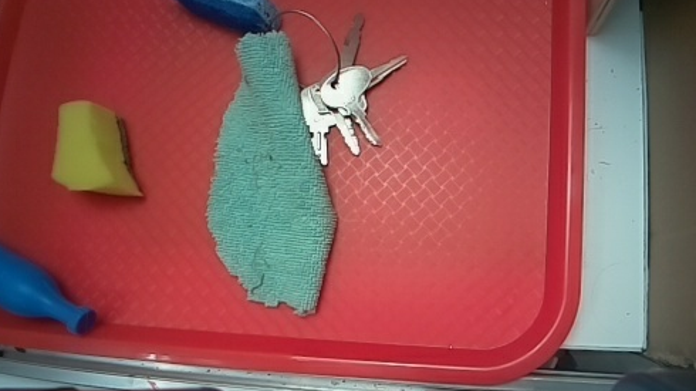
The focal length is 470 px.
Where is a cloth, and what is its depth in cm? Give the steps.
Pixel: (272, 192)
Edge pixels: (257, 302), (295, 68)
Apparent span = √((295 - 257)² + (302 - 68)²) = 237 px
Real span ≈ 14.5 cm
Depth = focal length × real span / apparent span = 470 × 14.5 / 237 = 28.8 cm
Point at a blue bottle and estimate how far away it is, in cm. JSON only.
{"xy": [30, 285], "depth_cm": 27.4}
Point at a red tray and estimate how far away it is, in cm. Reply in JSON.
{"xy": [556, 185], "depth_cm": 29.3}
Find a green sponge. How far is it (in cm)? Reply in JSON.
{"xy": [94, 150], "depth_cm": 27.2}
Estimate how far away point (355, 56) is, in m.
0.305
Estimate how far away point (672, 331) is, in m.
0.264
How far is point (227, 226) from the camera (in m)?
0.295
